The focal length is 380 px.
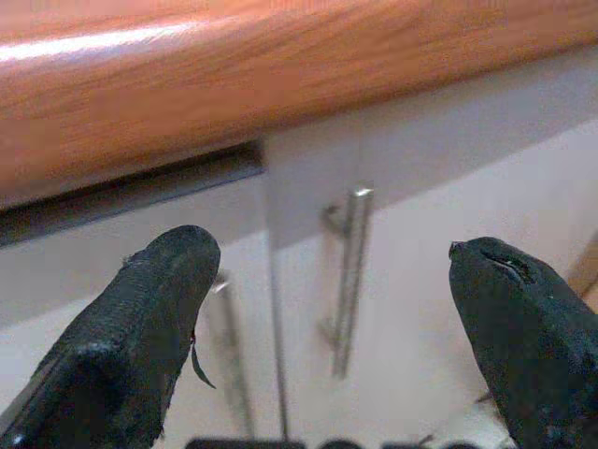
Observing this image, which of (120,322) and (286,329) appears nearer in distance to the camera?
(120,322)

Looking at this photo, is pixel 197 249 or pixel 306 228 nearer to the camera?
pixel 197 249

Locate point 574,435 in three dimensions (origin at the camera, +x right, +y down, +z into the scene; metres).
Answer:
(0.043, 0.033, 0.060)

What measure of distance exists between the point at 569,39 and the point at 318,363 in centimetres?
23.8

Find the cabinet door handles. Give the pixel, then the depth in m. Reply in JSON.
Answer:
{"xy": [348, 272], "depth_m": 0.189}

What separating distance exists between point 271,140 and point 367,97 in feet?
0.12

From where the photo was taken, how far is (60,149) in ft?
0.31

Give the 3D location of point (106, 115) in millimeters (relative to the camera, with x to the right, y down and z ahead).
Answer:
(-50, -28, 95)

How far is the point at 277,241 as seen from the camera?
176mm

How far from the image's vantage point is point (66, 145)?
0.310ft

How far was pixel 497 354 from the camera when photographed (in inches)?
3.13

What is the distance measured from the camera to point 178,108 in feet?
0.33

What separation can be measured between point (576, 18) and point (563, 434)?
18.2 centimetres

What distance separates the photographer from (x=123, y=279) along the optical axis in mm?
71

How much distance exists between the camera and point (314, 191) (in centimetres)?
17.0

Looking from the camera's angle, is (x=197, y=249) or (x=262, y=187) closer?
(x=197, y=249)

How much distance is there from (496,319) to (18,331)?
14.9 centimetres

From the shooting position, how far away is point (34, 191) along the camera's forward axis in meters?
0.10
